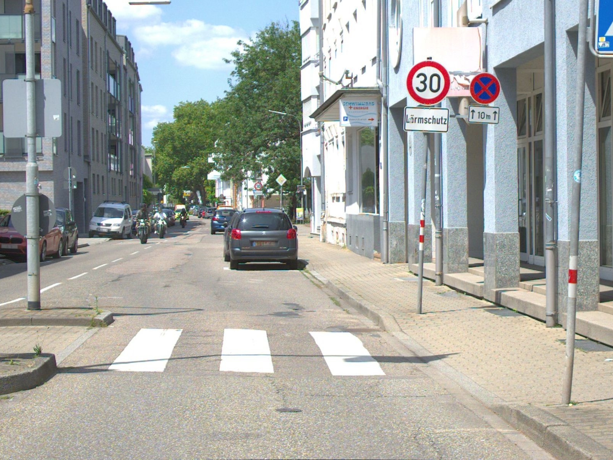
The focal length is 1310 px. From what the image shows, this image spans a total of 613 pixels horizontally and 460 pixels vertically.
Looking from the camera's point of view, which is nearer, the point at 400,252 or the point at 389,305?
the point at 389,305

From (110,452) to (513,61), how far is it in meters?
11.5

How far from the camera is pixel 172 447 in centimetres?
842

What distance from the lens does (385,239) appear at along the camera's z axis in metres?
33.1

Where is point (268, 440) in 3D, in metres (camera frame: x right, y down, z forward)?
(-0.25, 1.37, 8.62)

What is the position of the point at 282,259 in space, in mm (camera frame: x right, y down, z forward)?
(-595, 733, 32485)

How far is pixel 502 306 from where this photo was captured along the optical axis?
18599mm

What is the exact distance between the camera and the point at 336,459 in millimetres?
8005

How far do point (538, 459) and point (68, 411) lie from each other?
3.54m

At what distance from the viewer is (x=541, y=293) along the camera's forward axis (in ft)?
58.8

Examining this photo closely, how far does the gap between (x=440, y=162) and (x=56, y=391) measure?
55.3 ft

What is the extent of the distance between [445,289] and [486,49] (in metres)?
5.02

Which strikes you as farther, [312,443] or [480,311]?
[480,311]

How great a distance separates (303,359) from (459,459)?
556cm

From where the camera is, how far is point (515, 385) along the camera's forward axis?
37.3 feet

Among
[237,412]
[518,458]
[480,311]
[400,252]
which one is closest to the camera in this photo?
[518,458]

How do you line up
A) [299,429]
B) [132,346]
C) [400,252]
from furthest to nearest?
1. [400,252]
2. [132,346]
3. [299,429]

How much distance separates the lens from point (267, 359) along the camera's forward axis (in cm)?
1323

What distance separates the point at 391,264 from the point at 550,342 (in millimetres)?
16488

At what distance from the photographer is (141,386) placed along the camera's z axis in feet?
37.3

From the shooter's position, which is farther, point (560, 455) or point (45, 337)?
point (45, 337)

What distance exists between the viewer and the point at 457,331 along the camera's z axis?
15.8 m

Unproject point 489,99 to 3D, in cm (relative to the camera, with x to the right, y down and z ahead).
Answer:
(238, -168, 1707)
